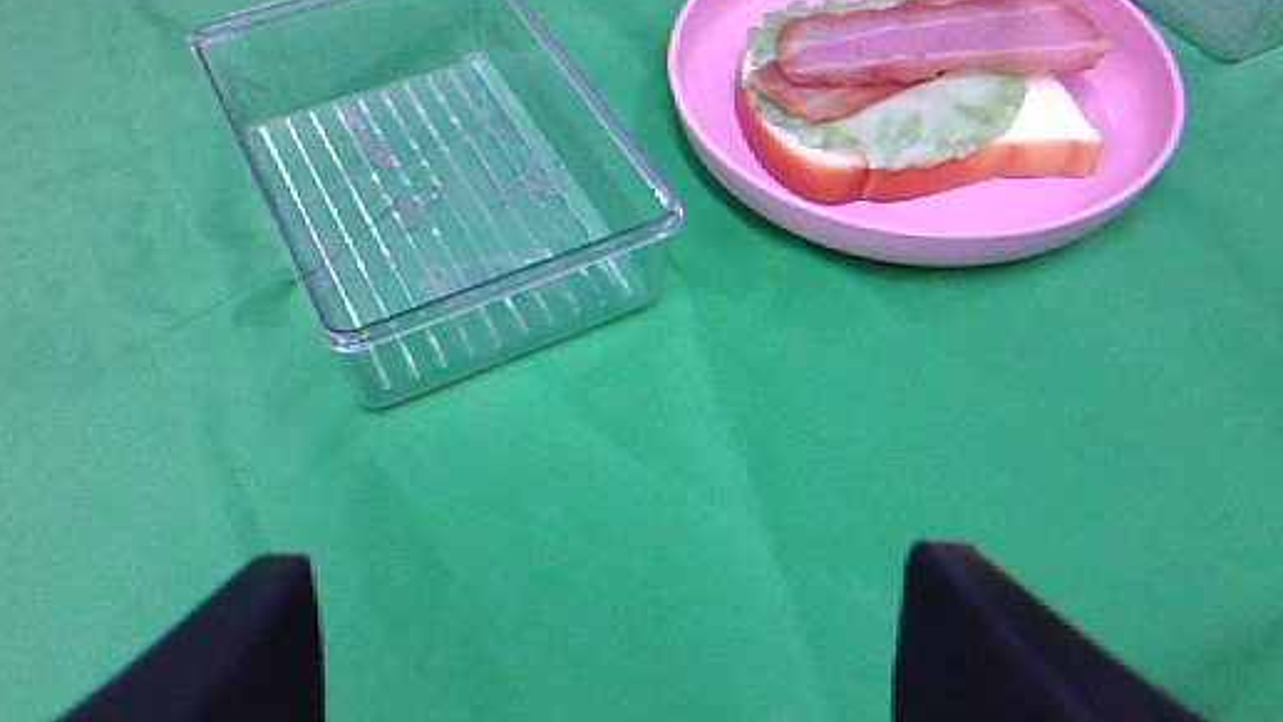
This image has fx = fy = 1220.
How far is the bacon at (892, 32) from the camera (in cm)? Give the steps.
Actual span ≈ 13.0 cm
Edge pixels: (781, 40), (1088, 19)
Span in pixels = sqrt((1088 - 781)^2 + (40 - 19)^2) = 308 px
Depth = focal length * actual span / span in pixels = 1220 * 13.0 / 308 = 51.5 cm
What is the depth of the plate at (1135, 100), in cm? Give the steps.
Actual span ≈ 20.7 cm
Edge pixels: (673, 90), (1182, 90)
Span in pixels = 1182 - 673 = 509 px
Depth = focal length * actual span / span in pixels = 1220 * 20.7 / 509 = 49.6 cm
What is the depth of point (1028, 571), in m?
0.395
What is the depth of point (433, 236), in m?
0.493
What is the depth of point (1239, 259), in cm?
48.2
